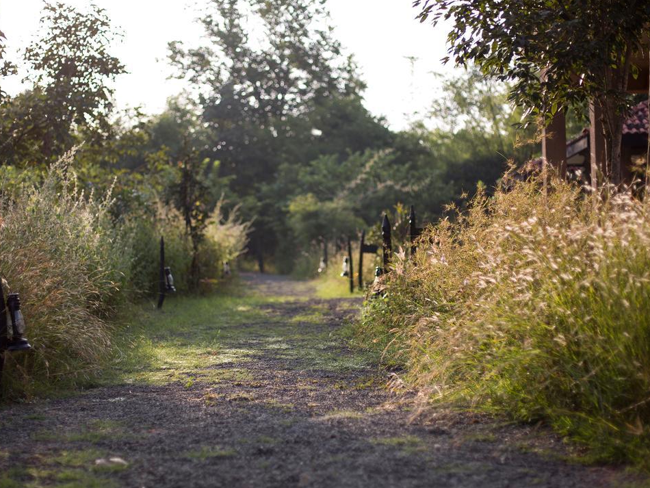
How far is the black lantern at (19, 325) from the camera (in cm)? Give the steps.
Opposite edges: (17, 293), (19, 351)
True size: about 34.7 cm
Size in pixels = sqrt((19 - 17)^2 + (351 - 293)^2) = 58 px
Focal length: about 820 px
Distance = focal length * true size / size in pixels = 820 * 34.7 / 58 = 490.6 cm
